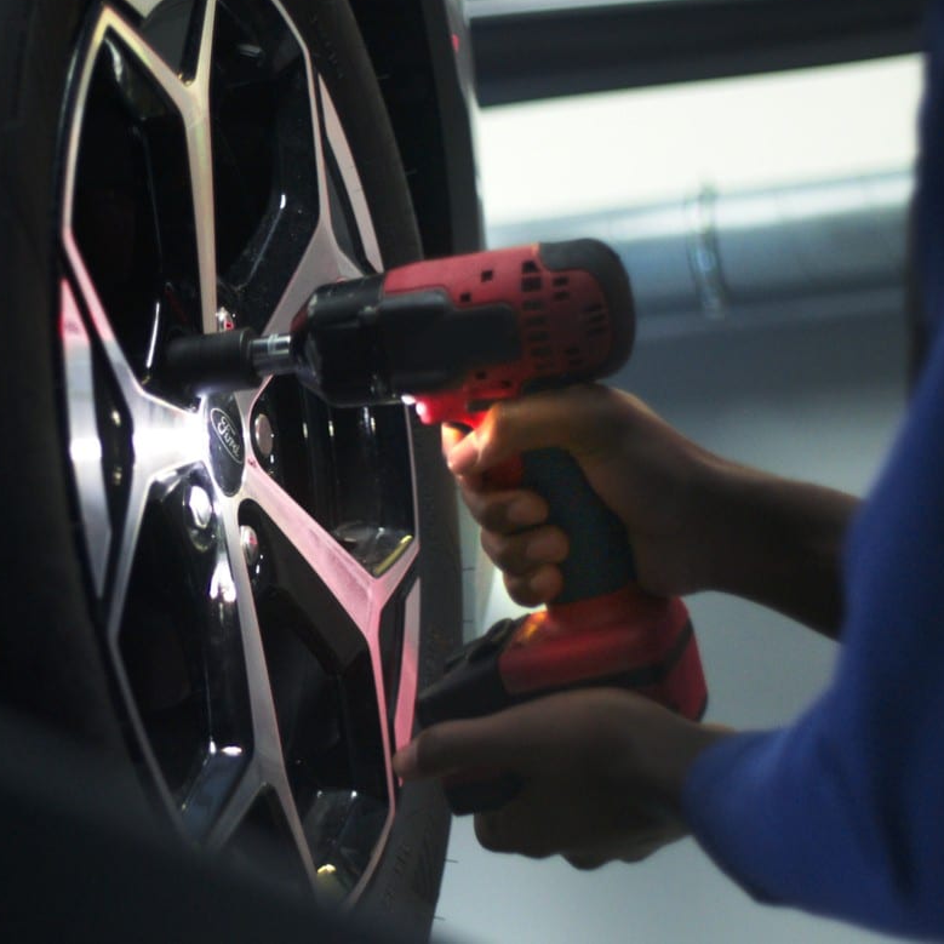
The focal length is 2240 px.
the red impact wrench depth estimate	1007mm
